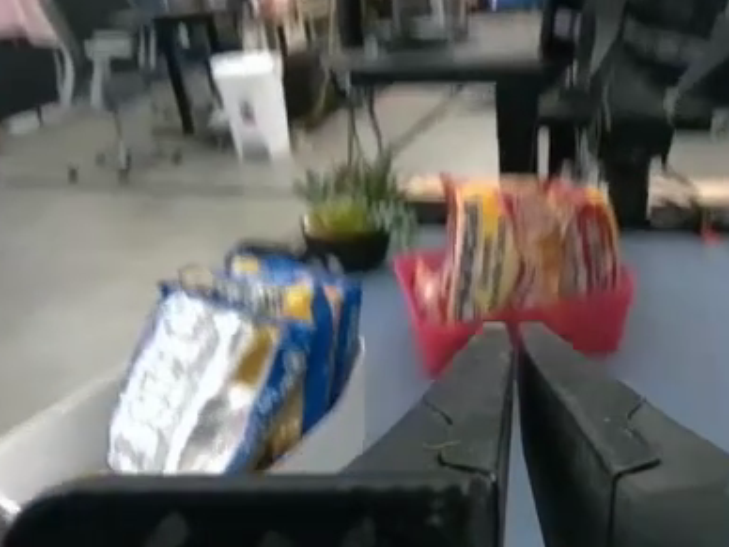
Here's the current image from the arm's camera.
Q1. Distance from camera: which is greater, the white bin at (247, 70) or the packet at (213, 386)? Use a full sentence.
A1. Depth comparison of the white bin at (247, 70) and the packet at (213, 386): the farther is the white bin.

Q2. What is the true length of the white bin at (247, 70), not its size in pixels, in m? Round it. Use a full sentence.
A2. At full length, the white bin at (247, 70) measures close to 0.6 m.

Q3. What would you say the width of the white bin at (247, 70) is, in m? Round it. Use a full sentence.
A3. The width across the white bin at (247, 70) works out to 0.4 m.

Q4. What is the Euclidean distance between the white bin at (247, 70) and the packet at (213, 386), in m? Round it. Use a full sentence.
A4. distance from the white bin at (247, 70) to the packet at (213, 386) is roughly 3.9 m

